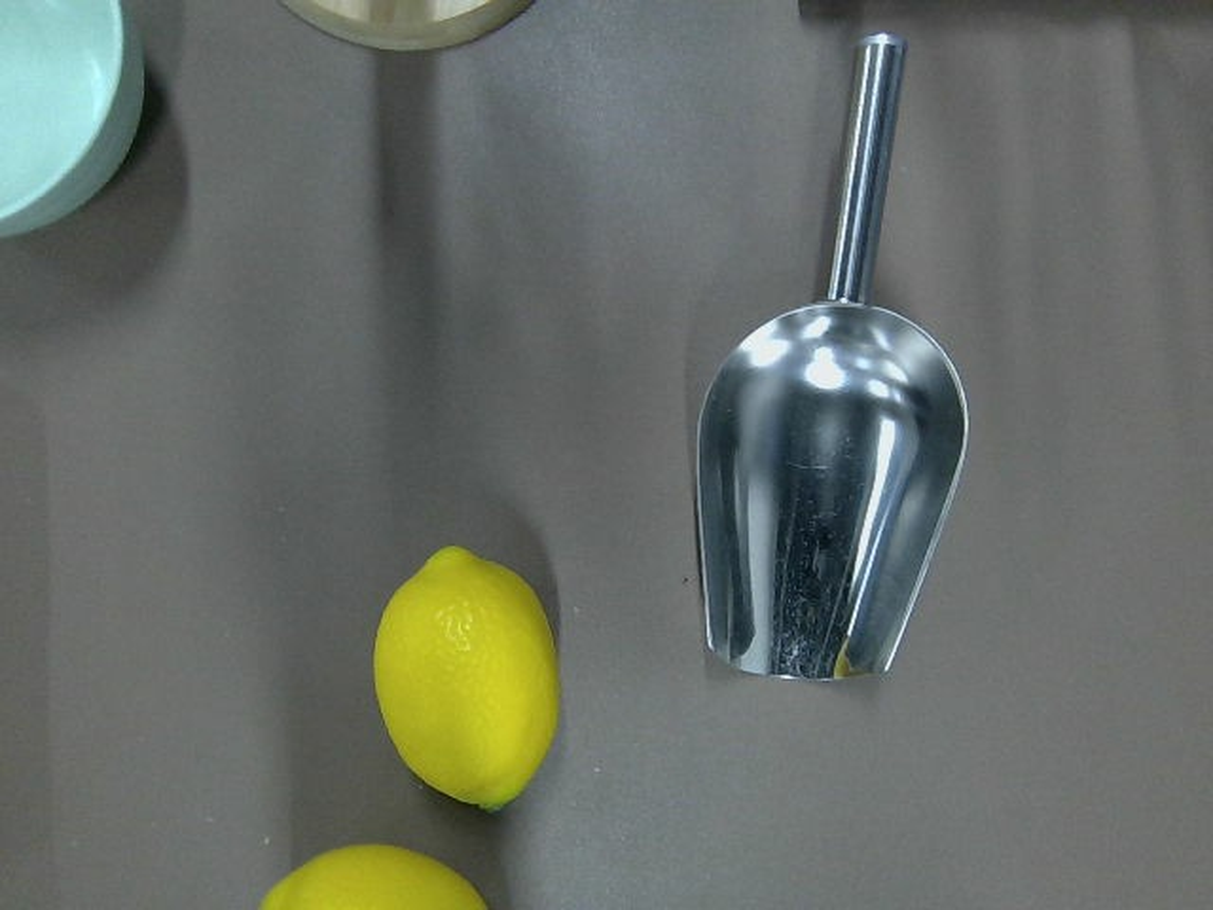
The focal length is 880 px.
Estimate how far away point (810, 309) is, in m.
0.31
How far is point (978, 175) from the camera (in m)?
0.36
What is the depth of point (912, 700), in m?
0.35
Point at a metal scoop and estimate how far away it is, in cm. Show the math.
Pixel: (831, 418)
Edge pixels: (754, 331), (962, 401)
Size in the image = √((962 - 754)² + (401 - 331)²) = 219 px
Real size ≈ 7.9 cm
Depth = focal length × real size / size in the image = 880 × 7.9 / 219 = 31.7 cm
